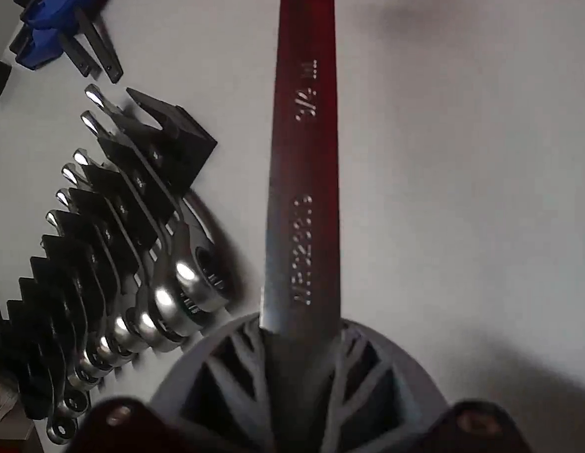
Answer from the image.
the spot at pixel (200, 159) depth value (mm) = 271
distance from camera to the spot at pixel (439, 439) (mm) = 74
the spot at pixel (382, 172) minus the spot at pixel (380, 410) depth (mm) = 104
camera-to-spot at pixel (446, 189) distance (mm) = 170
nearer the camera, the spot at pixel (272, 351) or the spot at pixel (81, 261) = spot at pixel (272, 351)
